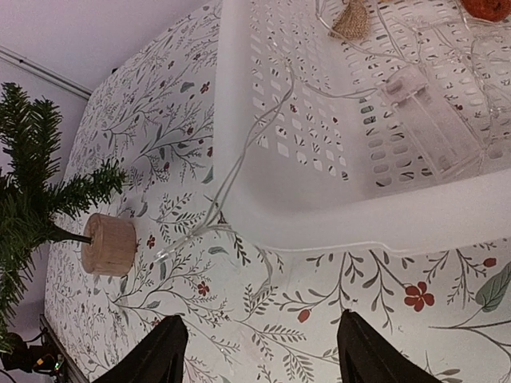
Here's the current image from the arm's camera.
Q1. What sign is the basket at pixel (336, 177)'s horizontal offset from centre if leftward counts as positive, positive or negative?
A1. negative

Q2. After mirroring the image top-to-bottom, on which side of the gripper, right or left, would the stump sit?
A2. left

